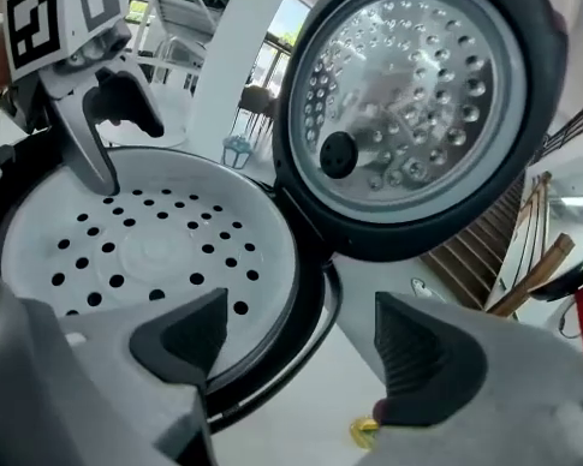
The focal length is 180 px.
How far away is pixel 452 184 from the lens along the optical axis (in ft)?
0.272

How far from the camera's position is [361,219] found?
14.3 centimetres

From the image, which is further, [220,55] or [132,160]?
[220,55]

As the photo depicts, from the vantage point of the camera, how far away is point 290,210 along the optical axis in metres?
0.211

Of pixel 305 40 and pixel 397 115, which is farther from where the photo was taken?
pixel 305 40

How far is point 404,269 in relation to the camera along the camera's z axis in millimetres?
1589

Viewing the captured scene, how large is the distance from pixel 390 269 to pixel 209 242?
172.2 cm

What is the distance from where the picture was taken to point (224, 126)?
989 mm

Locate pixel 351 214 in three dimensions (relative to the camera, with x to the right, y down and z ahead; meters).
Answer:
(0.052, -0.015, 0.151)

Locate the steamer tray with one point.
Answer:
[141, 249]

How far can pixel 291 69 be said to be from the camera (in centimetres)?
17.5

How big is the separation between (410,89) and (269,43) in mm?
6707

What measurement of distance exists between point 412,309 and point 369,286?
4.591ft

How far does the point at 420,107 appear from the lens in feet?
0.291

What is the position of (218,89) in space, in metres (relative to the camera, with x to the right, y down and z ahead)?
(-0.439, -0.812, 0.813)

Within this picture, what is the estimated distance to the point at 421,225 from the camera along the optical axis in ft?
0.333

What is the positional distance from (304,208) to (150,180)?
0.187m

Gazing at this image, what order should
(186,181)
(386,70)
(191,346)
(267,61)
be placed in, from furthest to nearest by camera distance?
1. (267,61)
2. (186,181)
3. (386,70)
4. (191,346)
